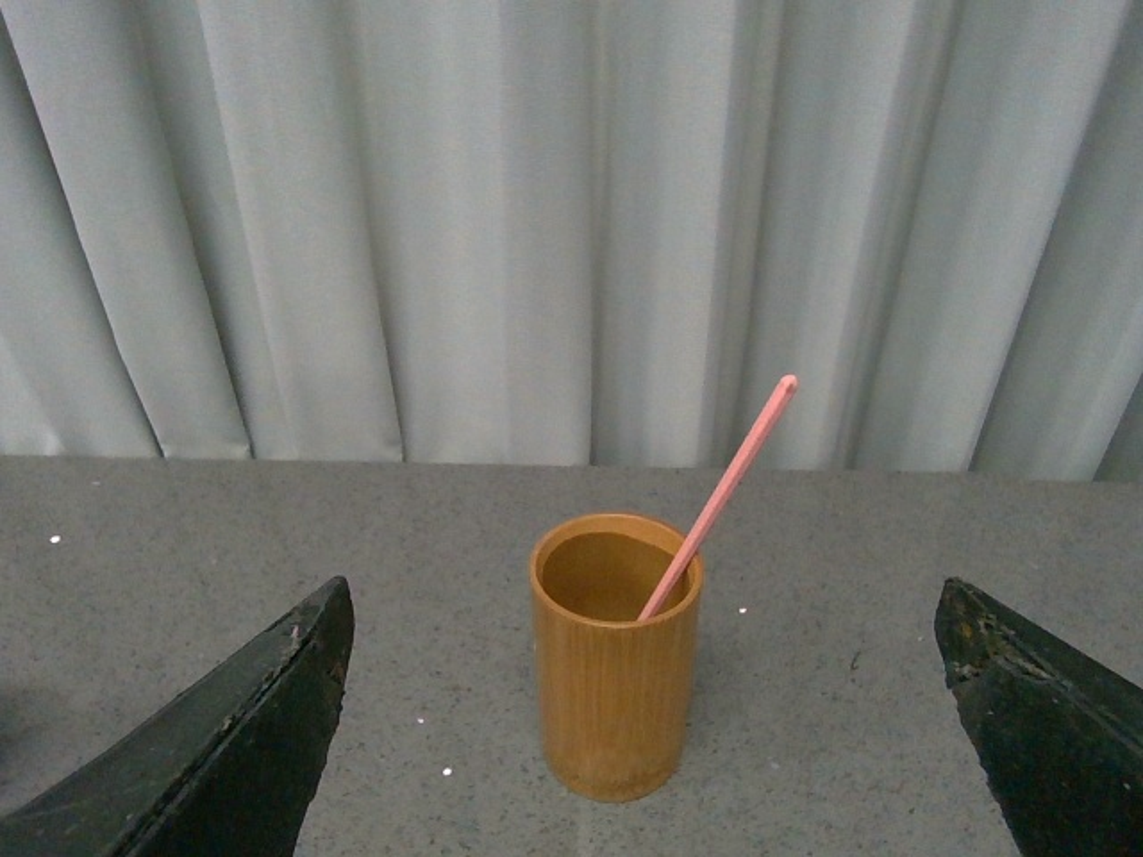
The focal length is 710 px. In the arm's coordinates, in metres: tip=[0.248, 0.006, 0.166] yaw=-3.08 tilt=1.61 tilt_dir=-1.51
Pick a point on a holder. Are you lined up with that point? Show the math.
Holder: at (617, 656)
Spot straight below the gripper: below the image
Offset right in the image ~ 0.006 m
Offset up in the image ~ 0.155 m
Image right, in the arm's axes = (cos(yaw), sin(yaw)) = (cos(-3.08), sin(-3.08)) = (-0.998, -0.062)
Image up, in the arm's axes = (-sin(yaw), cos(yaw)) = (0.062, -0.998)
Move = offset right * image right + offset up * image up = 0.006 * (-0.998, -0.062) + 0.155 * (0.062, -0.998) = (0.004, -0.155) m
New position = tip + move = (0.248, 0.006) + (0.004, -0.155) = (0.252, -0.149) m
Distance to move = sqrt(0.004**2 + (-0.155)**2) = 0.155 m
Lined up (within 0.02 m)? 0.155 >= 0.02, so no
